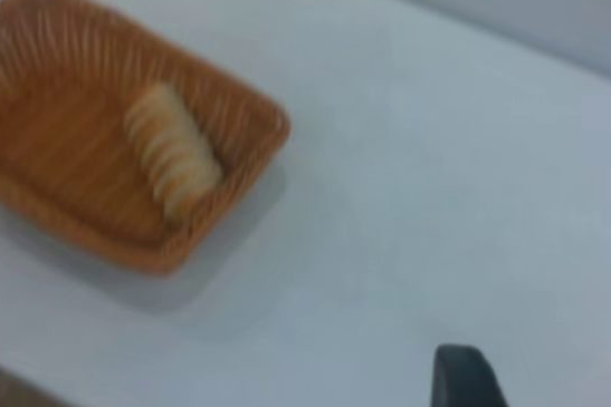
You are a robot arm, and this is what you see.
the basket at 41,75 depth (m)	0.659
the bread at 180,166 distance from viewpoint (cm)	56.6
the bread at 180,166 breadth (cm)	5.8
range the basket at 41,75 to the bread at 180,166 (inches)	7.8
